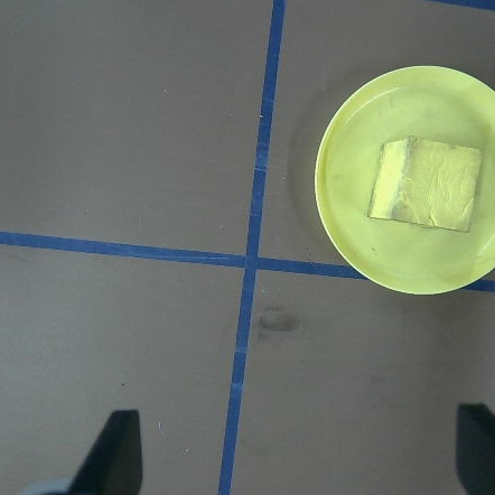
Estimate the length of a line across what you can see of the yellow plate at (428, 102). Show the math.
True span ≈ 18.4 cm
Edges: (423, 66), (423, 292)
Span in the image = 292 − 66 = 226 px
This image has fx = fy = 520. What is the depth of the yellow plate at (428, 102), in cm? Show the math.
Distance from the camera = focal length × true span ÷ span in the image = 520 × 18.4 ÷ 226 = 42.3 cm
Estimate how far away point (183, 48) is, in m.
0.41
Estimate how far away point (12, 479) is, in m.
0.41
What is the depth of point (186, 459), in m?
0.43
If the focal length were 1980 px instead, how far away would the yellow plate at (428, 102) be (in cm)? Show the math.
Distance from the camera = focal length × true span ÷ span in the image = 1980 × 18.4 ÷ 226 = 161.2 cm
